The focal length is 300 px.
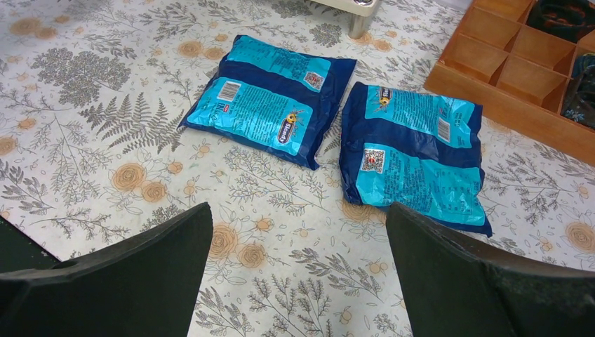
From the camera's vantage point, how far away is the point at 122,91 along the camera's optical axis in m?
0.442

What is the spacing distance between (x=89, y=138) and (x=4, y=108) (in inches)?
5.41

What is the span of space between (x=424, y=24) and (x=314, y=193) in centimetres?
40.1

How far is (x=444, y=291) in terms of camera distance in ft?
0.294

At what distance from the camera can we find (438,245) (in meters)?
0.093

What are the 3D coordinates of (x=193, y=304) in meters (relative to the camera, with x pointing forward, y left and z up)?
(0.124, 0.044, -0.054)

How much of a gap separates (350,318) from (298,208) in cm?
13.3

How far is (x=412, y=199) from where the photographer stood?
0.342m

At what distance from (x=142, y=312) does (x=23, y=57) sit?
0.583 metres

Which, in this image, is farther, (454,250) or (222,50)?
(222,50)

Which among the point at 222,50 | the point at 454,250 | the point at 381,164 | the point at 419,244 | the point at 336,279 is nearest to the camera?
the point at 454,250

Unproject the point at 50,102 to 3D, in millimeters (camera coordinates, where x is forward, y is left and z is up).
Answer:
(428, 357, 100)

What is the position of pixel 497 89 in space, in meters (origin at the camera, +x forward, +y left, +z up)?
(0.413, -0.272, 0.113)

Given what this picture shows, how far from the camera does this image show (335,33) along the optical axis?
0.526 meters

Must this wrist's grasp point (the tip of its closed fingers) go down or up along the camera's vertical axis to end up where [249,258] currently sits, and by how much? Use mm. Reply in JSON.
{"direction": "down", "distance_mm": 79}

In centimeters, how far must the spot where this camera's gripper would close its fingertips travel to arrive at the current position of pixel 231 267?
21.8

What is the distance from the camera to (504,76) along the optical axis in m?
0.475

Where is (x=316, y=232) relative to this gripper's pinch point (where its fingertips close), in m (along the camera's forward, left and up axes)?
(0.208, -0.020, -0.053)

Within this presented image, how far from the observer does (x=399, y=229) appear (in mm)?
131

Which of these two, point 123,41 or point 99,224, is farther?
point 123,41

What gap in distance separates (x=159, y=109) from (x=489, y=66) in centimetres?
50.9

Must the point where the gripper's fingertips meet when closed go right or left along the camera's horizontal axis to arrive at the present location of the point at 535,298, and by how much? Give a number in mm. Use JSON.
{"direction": "right", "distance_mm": 44}

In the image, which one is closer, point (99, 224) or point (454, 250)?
point (454, 250)

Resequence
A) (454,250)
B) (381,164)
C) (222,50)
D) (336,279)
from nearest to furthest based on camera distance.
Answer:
(454,250) → (336,279) → (381,164) → (222,50)

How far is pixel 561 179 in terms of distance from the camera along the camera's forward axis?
1.340 feet

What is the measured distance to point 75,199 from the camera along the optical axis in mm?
362

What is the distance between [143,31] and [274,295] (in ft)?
1.551
